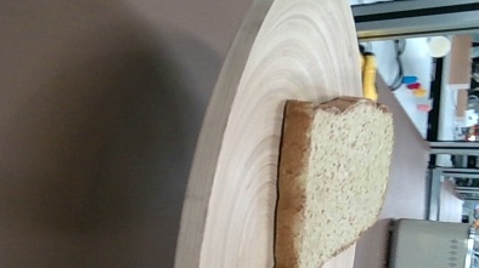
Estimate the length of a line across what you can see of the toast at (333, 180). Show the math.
Real size ~ 10.6 cm
Edges: (328, 261), (339, 97)
Apparent size = sqrt((339 - 328)**2 + (261 - 97)**2) = 164 px
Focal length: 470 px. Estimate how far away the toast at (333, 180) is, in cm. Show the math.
Depth = focal length * real size / apparent size = 470 * 10.6 / 164 = 30.4 cm
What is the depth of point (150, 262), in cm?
32.8
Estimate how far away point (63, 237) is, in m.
0.259
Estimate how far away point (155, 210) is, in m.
0.330
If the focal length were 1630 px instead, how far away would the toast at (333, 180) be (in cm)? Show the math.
Depth = focal length * real size / apparent size = 1630 * 10.6 / 164 = 105.4 cm
